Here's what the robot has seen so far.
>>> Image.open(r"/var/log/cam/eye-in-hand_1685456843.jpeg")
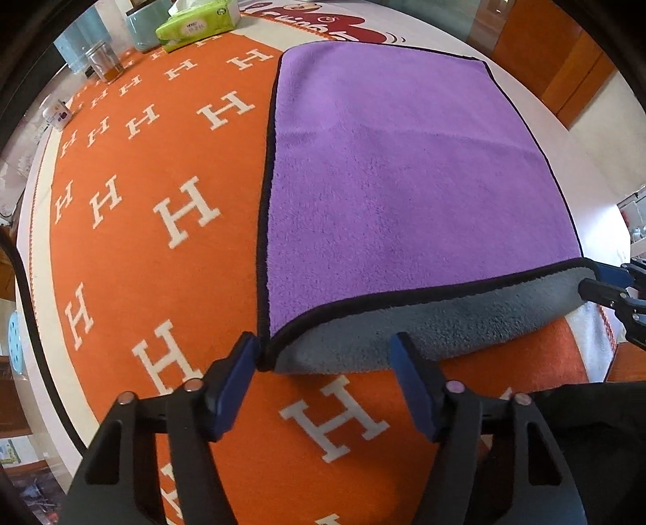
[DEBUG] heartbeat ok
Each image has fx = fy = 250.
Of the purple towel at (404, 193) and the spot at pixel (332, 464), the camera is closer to the spot at pixel (332, 464).
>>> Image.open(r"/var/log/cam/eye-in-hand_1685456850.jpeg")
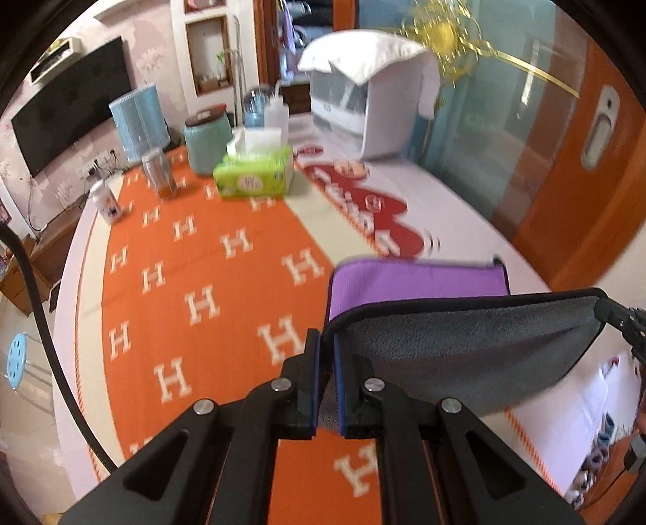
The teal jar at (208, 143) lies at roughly 42.2 cm from the camera.
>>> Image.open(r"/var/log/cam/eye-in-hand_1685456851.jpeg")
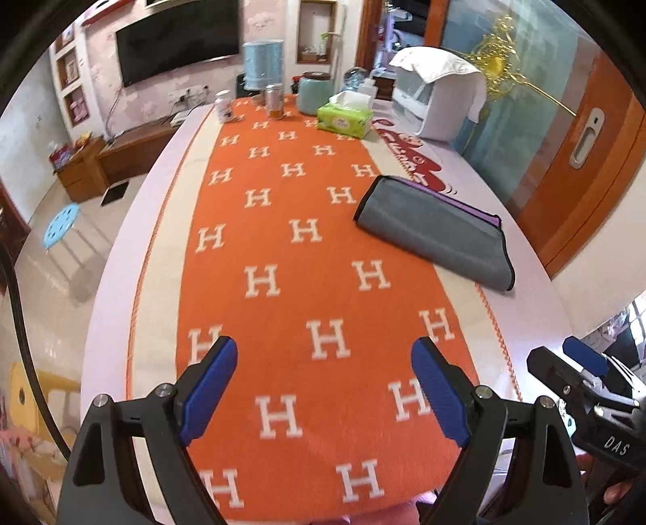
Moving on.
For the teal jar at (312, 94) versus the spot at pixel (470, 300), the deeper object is the teal jar at (312, 94).
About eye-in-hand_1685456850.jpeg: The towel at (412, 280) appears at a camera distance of 31.9 cm.
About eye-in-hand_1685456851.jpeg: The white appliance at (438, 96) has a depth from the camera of 49.9 cm.
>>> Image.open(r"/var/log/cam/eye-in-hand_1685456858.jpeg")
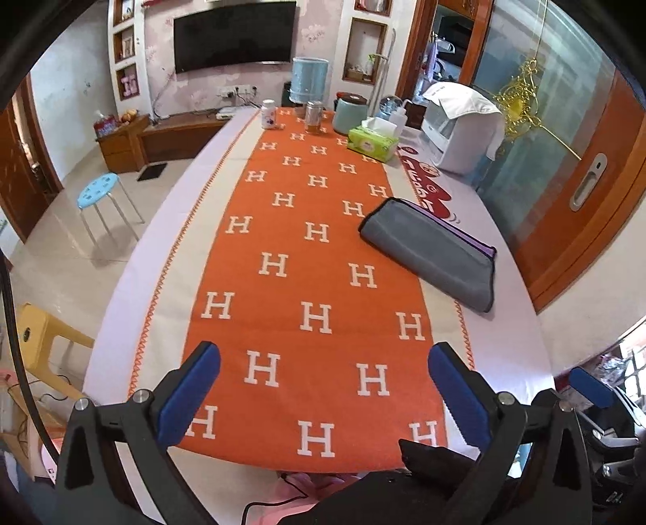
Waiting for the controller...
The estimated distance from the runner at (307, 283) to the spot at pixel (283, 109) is 88.0 cm.
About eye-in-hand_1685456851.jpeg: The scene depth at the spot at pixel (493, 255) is 36.8 cm.
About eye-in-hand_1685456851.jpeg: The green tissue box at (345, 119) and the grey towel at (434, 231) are 38.5 cm apart.
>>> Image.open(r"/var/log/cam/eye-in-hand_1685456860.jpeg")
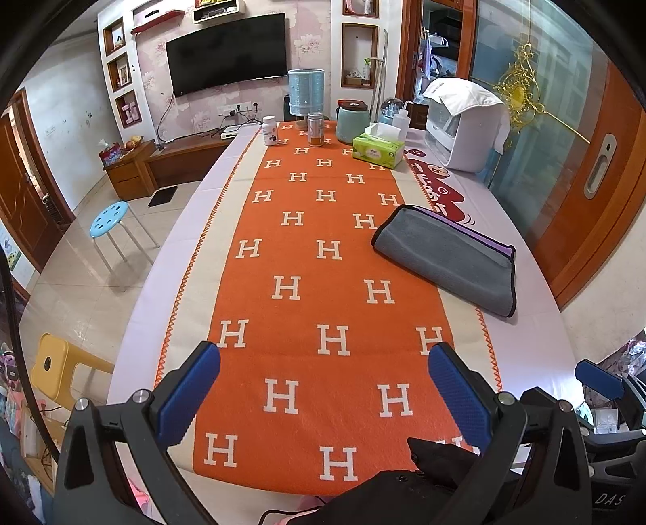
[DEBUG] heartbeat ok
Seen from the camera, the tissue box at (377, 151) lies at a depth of 62.6 cm.
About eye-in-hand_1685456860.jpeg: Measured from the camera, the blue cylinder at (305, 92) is 71.2 cm away.
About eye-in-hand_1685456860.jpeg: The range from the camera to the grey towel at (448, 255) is 42.8 cm.
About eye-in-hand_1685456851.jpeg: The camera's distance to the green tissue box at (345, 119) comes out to 54.6 cm.
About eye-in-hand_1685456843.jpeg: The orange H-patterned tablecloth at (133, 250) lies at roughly 15.2 cm from the camera.
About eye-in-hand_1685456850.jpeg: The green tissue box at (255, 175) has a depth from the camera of 39.0 cm.
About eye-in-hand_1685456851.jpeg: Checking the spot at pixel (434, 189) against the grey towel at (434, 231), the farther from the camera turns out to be the spot at pixel (434, 189).
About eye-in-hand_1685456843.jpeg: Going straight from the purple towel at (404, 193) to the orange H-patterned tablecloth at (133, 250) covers 20.2 cm.
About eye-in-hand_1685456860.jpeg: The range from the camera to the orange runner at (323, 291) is 39.4 cm.
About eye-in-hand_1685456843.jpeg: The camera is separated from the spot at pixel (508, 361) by 12.8 cm.
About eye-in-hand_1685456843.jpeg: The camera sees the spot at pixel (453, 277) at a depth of 13.6 cm.
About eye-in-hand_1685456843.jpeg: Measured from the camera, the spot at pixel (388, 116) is 16.7 cm away.
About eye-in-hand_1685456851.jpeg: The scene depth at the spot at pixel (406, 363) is 27.3 cm.
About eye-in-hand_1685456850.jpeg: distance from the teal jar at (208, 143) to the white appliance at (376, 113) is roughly 34.4 cm
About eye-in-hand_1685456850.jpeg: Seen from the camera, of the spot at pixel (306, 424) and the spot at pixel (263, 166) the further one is the spot at pixel (263, 166).
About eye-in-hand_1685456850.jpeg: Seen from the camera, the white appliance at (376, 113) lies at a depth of 41.0 cm.
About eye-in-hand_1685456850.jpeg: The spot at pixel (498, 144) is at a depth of 35.7 cm.
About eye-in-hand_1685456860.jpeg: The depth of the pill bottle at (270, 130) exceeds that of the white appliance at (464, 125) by 18.0 cm.
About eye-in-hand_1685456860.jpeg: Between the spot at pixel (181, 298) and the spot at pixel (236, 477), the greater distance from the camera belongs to the spot at pixel (181, 298).
